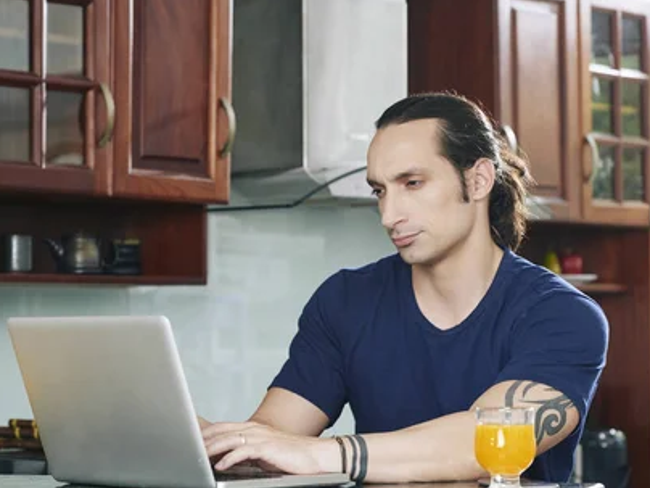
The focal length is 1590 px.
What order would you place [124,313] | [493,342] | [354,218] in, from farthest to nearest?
[354,218] → [124,313] → [493,342]

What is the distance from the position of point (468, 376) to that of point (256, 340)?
1636 mm

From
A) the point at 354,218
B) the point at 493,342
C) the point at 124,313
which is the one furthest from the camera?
the point at 354,218

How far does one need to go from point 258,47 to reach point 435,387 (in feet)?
4.62

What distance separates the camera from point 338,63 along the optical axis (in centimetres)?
369

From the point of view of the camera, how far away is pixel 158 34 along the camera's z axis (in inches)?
130

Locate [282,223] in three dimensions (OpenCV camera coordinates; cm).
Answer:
(-11, -5, 417)

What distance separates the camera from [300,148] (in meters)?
3.62

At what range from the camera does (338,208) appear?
4.30m

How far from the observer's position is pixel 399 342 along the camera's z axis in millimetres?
2588

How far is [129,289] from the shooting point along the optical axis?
12.4 feet

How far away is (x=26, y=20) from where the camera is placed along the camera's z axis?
3.08 metres

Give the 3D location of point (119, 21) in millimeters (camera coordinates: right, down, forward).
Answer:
(-416, -450, 3211)

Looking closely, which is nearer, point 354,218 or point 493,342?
point 493,342

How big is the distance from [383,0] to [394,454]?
1.91m

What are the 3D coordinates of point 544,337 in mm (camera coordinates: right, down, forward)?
(327, 139, 2373)

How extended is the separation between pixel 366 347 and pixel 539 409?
0.44 m

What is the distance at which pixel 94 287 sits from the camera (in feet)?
12.1

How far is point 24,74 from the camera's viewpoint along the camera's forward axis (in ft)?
10.0

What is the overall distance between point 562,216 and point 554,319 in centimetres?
187

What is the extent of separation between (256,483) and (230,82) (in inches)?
67.2

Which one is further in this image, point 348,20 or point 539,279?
point 348,20

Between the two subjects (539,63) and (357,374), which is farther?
(539,63)
